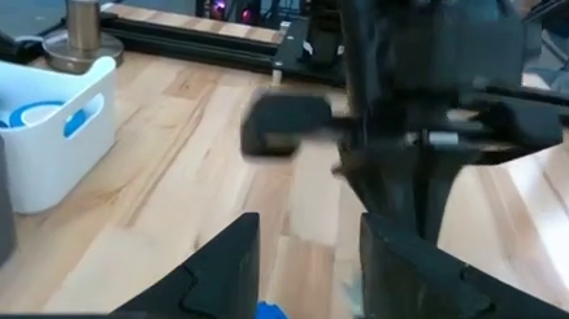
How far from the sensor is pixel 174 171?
0.376 m

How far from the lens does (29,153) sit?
280mm

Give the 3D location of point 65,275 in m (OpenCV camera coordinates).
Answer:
(-0.144, 0.076, 0.272)

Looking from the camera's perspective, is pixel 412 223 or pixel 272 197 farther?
pixel 272 197

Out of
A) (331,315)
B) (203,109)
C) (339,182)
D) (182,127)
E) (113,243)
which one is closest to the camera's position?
(331,315)

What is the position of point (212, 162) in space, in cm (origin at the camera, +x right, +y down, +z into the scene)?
(-6.8, 0.3, 39.4)

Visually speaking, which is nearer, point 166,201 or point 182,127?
point 166,201

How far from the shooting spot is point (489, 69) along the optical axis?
195 millimetres

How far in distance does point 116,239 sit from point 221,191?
3.75 inches

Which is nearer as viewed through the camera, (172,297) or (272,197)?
(172,297)

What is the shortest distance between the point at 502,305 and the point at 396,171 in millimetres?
173

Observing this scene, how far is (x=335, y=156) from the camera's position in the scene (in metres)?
0.428

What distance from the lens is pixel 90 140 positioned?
344mm

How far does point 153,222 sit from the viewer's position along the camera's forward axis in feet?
1.055

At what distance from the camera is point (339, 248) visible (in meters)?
0.325

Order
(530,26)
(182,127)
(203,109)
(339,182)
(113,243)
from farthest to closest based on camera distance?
1. (203,109)
2. (182,127)
3. (339,182)
4. (113,243)
5. (530,26)

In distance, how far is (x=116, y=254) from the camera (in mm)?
291

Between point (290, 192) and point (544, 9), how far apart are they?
0.369 metres

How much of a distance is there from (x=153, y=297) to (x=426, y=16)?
18.8 cm

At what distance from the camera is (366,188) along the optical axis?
0.251 metres

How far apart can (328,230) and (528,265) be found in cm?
16.0

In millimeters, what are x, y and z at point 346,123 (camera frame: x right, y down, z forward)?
(33, -19, 226)

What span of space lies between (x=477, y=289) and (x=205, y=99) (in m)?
0.453
